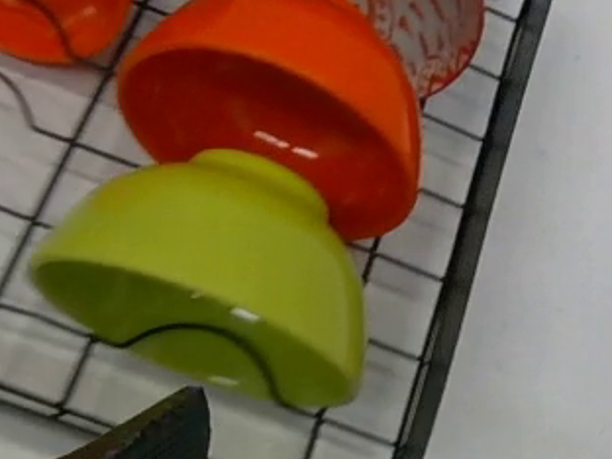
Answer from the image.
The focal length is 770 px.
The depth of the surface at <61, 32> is 0.335 meters.
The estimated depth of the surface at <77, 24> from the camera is 0.336 meters.
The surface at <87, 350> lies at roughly 0.307 meters from the camera.
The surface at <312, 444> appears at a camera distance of 0.305 meters.
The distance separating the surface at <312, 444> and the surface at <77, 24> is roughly 0.194 meters.
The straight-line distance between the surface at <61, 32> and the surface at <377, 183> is 0.148 meters.
